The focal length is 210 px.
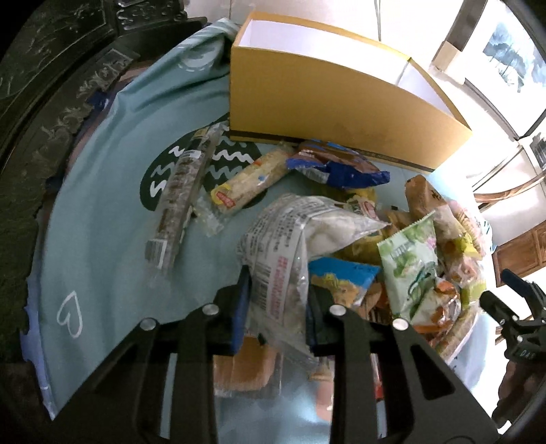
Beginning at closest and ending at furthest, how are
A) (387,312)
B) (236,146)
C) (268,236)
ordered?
(268,236), (387,312), (236,146)

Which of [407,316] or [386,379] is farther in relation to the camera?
[407,316]

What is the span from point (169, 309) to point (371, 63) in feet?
1.632

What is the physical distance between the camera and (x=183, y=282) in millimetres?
168

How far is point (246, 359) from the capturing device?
0.122 metres

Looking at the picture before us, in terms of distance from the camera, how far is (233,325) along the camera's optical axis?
0.070 m

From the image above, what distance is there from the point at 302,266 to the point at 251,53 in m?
0.166

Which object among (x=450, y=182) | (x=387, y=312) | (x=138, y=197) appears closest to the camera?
(x=387, y=312)

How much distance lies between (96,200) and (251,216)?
188 mm

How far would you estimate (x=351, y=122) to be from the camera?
202 millimetres

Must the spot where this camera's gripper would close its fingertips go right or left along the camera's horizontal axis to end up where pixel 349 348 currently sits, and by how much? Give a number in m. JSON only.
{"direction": "right", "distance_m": 0.024}

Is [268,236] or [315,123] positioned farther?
[315,123]

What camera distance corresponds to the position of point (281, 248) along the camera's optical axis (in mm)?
92

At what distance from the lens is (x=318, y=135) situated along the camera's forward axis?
22.4 centimetres

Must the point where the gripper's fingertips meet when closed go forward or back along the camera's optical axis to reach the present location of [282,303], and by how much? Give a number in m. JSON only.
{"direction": "back", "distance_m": 0.041}

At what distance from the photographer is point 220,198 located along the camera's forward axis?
189 mm

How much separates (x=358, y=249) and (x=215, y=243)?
125 millimetres

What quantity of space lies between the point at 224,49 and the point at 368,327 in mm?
400

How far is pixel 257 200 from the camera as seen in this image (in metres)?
0.211

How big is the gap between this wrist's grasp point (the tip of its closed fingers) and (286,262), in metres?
0.045

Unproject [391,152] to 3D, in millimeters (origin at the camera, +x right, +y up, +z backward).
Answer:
(159, 87, -239)

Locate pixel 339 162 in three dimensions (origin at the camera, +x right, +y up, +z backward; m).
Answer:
(0.057, 0.047, -0.167)

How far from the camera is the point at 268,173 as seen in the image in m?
0.202

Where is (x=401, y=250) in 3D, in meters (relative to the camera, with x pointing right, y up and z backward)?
(0.102, -0.026, -0.143)

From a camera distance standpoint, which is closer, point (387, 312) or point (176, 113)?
point (387, 312)

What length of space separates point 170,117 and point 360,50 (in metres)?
0.352

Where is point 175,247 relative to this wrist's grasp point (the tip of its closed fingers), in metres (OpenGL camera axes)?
(-0.075, 0.011, -0.020)
